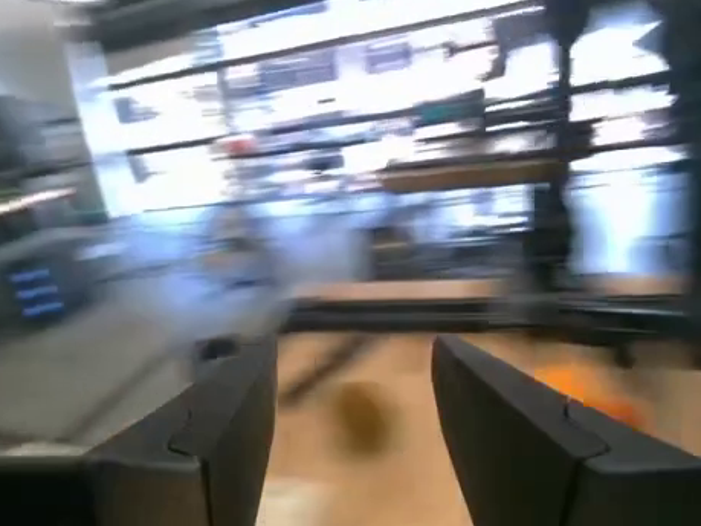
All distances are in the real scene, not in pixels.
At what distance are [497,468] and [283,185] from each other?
400.3cm

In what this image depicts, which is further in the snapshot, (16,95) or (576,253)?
(16,95)

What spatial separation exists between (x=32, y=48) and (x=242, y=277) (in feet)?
7.984

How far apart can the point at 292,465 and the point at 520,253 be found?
1.303ft

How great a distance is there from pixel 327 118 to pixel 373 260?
66.08 inches

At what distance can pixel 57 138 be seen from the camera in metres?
3.675

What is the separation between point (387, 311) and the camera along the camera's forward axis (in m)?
0.731

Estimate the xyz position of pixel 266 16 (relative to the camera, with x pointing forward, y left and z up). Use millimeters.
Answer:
(3755, 646, 1884)

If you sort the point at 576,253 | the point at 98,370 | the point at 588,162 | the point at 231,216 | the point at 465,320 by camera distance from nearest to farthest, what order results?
the point at 588,162, the point at 576,253, the point at 465,320, the point at 98,370, the point at 231,216

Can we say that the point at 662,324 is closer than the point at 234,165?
Yes

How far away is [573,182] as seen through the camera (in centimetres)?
57.2

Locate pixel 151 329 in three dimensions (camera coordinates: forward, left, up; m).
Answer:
(3.010, 1.244, -0.415)

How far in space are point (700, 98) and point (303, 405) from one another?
1.464 ft

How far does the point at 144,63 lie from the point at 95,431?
315.9cm

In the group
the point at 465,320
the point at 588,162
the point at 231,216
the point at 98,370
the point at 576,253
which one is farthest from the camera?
the point at 231,216

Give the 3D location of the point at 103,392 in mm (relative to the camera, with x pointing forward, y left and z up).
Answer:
(2366, 1233, -642)

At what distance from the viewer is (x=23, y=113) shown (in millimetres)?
3483

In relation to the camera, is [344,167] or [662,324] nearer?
[662,324]

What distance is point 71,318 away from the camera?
3.323 meters

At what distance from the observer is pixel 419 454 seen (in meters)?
0.457

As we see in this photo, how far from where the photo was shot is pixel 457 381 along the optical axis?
9.2cm

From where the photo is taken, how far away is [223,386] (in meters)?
0.076

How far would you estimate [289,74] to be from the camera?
381.5 centimetres
